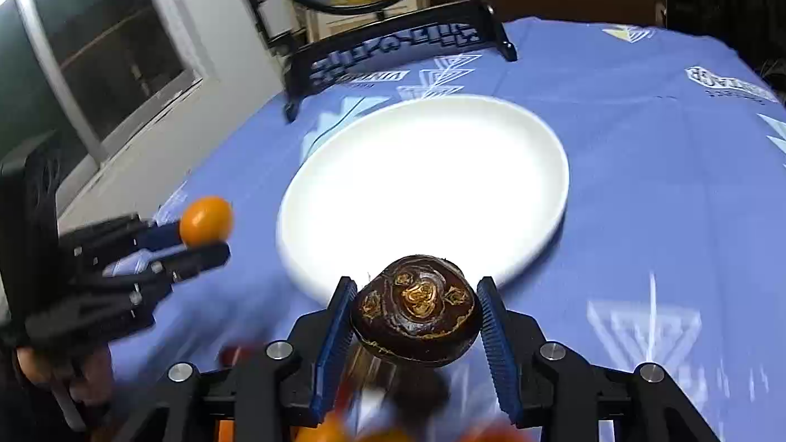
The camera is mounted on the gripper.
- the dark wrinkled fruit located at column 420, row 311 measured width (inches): 1.5
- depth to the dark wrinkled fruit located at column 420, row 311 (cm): 10.2
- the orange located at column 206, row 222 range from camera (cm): 17.9
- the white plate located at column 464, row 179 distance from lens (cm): 31.3
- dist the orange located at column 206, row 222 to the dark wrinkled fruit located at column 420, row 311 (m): 0.151
